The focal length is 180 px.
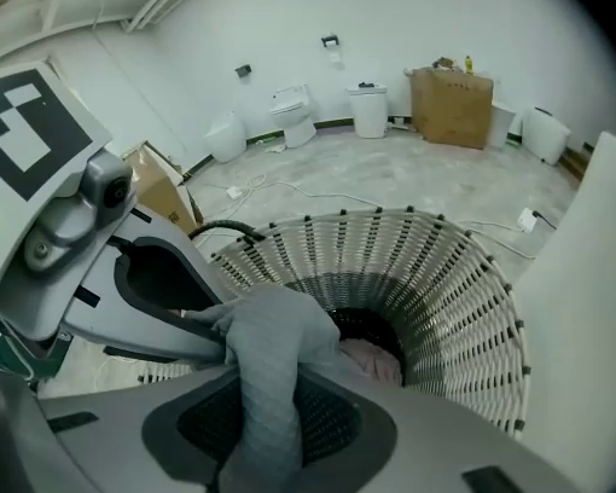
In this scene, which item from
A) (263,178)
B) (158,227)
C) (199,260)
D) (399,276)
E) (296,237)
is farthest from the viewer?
(263,178)

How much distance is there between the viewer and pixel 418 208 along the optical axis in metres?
0.852

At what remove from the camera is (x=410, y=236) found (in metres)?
0.241

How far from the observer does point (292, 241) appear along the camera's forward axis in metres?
0.259

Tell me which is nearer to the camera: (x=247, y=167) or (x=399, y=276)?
(x=399, y=276)

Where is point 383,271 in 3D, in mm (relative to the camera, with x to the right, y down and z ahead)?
(131, 40, 310)

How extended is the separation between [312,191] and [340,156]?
57.8cm

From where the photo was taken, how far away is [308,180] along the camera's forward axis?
124.8 cm

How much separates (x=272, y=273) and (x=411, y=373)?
1.031 feet

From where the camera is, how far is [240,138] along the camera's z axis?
7.396ft

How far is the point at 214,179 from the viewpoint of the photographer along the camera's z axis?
1837mm

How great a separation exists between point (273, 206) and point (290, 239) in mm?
893

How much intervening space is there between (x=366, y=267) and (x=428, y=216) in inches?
5.18

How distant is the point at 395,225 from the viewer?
239mm

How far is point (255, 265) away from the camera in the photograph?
273 millimetres

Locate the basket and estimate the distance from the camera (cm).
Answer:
(423, 264), 25.0 cm

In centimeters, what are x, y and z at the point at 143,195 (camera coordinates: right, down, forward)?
(-79.2, -29.0, 67.9)

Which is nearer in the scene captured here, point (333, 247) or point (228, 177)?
point (333, 247)
